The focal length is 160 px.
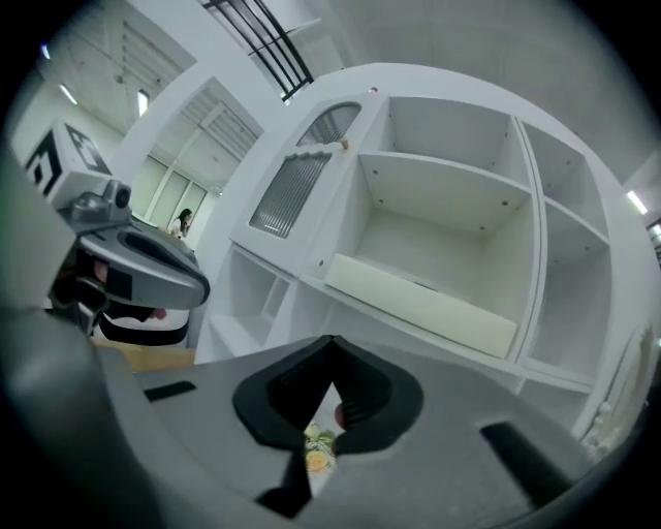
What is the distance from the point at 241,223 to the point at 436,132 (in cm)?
72.4

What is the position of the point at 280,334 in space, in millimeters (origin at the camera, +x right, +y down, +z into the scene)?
(-110, 160, 308)

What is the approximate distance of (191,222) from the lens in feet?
14.96

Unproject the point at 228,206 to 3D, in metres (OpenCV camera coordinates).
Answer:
(-0.791, -0.413, 1.037)

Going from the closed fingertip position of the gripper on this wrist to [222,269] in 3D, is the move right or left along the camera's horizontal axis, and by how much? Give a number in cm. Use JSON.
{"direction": "left", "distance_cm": 32.4}

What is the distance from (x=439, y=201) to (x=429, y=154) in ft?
1.09

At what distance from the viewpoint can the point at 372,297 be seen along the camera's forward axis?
0.23 m

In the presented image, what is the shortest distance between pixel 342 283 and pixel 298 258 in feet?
0.34

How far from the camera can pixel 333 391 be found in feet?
1.43

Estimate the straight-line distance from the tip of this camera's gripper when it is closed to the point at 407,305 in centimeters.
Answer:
15.4

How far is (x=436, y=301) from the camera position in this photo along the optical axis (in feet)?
0.63

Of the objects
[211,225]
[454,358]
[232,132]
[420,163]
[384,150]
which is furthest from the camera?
[232,132]

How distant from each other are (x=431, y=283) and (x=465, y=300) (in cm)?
11.2

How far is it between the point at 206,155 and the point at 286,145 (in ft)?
11.75

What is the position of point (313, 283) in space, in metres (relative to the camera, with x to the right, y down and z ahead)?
(-0.034, 0.044, 0.285)

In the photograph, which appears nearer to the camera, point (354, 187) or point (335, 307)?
point (354, 187)

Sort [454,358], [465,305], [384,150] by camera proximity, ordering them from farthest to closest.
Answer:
[384,150]
[454,358]
[465,305]

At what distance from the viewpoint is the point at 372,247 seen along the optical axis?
507mm

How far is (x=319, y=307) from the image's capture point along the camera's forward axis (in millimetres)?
423

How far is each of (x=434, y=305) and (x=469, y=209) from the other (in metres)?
0.30

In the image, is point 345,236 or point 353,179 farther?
point 345,236

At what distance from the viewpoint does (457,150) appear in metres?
0.41

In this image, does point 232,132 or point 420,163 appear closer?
point 420,163

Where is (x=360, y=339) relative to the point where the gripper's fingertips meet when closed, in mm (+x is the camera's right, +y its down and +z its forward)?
(96, 191, 336)

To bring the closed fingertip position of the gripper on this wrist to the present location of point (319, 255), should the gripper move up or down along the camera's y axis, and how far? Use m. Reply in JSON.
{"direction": "up", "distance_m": 0.062}

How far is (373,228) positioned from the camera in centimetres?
52.1

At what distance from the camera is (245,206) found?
0.43 m
